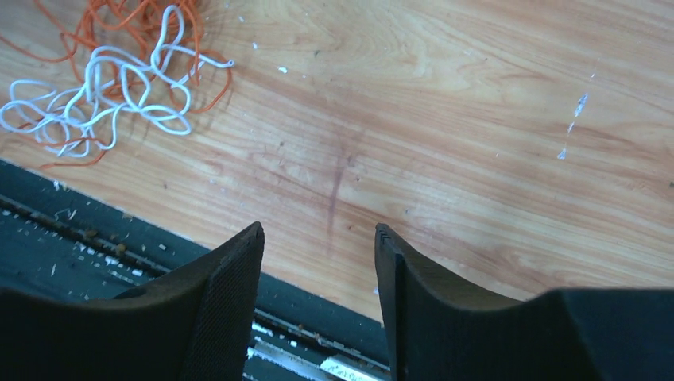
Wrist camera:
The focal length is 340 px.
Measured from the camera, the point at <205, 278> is 0.09 meters away.
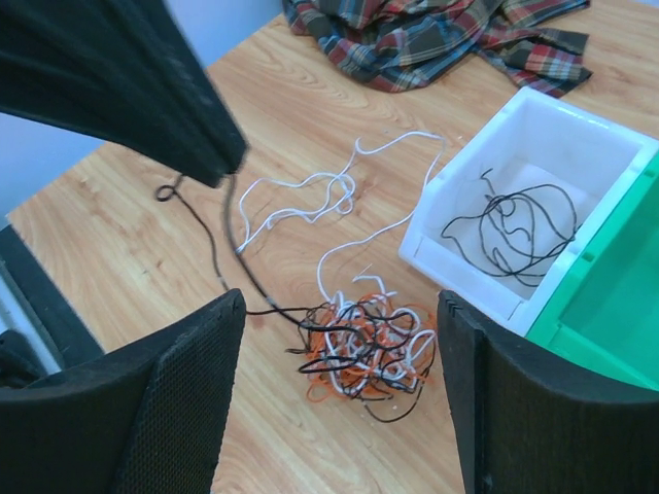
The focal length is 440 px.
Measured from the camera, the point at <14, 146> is 0.56 meters away.
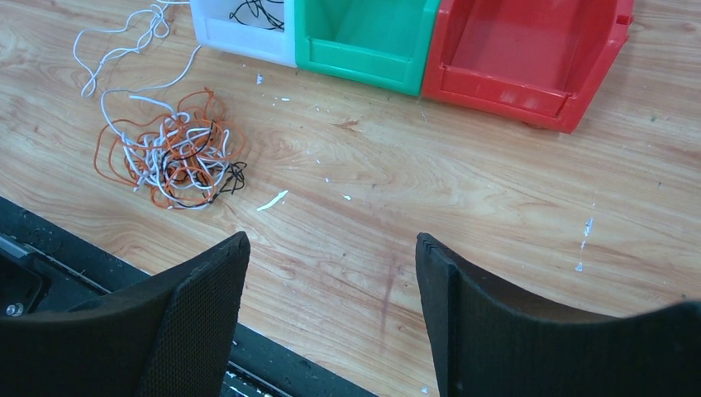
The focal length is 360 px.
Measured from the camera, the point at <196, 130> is 0.31 meters away.
